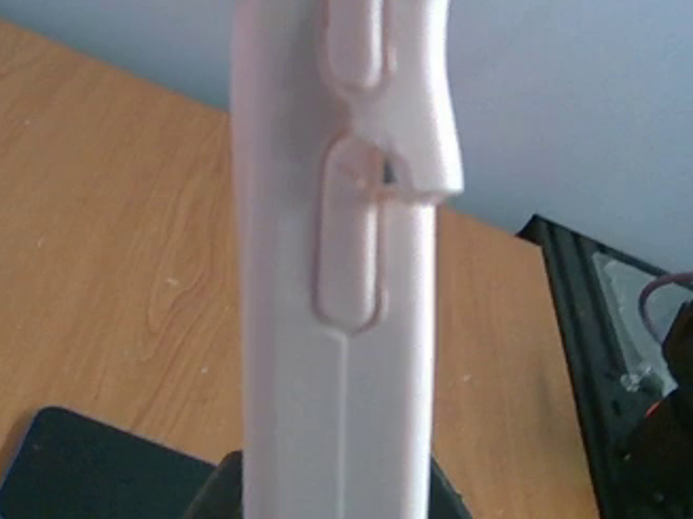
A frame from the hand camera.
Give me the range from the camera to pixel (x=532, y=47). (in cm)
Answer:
Pixel (x=532, y=47) sits about 74 cm away.
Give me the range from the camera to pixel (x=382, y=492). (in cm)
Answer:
Pixel (x=382, y=492) sits about 6 cm away.
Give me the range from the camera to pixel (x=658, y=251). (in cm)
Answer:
Pixel (x=658, y=251) sits about 87 cm away.
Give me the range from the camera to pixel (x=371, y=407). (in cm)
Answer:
Pixel (x=371, y=407) sits about 6 cm away.
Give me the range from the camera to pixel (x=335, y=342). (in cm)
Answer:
Pixel (x=335, y=342) sits about 6 cm away.
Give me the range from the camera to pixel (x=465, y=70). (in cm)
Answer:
Pixel (x=465, y=70) sits about 76 cm away.
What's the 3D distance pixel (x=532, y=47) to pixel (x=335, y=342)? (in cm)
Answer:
That's roughly 73 cm.
